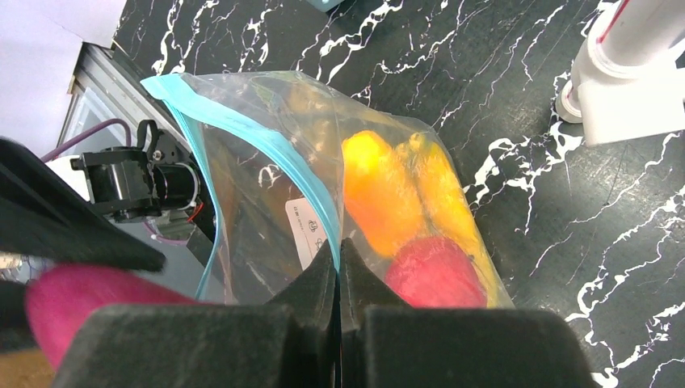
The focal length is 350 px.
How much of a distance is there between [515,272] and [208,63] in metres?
0.45

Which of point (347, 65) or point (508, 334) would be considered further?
point (347, 65)

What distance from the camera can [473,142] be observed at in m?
0.34

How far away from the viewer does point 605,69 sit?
150mm

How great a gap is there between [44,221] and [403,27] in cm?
34.2

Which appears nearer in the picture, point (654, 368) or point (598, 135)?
point (598, 135)

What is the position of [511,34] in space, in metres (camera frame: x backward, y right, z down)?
(-0.315, 0.153, -0.148)

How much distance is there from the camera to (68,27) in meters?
0.54

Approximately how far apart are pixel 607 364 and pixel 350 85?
1.181ft

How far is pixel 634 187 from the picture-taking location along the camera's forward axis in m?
0.28

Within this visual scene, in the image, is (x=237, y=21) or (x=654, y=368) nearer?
(x=654, y=368)

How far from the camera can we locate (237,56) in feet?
1.48

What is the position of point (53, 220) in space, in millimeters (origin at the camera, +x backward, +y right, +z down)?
(-124, -104, 8)

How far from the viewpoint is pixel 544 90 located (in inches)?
12.12

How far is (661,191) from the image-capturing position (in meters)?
0.28

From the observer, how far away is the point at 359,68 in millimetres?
380

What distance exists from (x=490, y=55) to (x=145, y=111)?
1.608 ft
